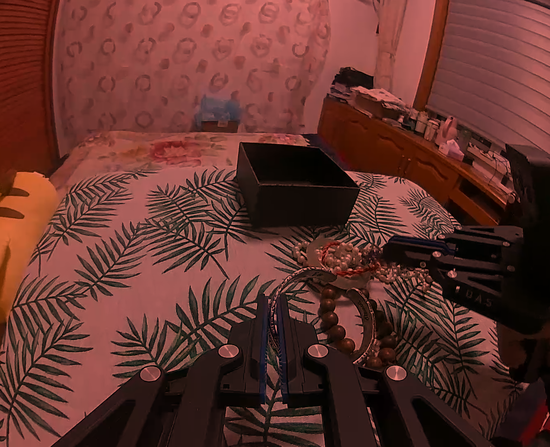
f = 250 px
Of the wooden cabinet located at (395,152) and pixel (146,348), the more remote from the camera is the wooden cabinet located at (395,152).
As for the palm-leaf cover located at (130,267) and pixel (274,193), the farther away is pixel (274,193).
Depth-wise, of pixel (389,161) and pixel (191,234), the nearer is pixel (191,234).
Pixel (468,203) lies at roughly 105.4 centimetres from the camera.
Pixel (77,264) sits 19.4 centimetres from the camera.
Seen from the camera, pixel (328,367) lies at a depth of 6.8 centimetres.
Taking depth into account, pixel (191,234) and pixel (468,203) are 138.0 centimetres apart.
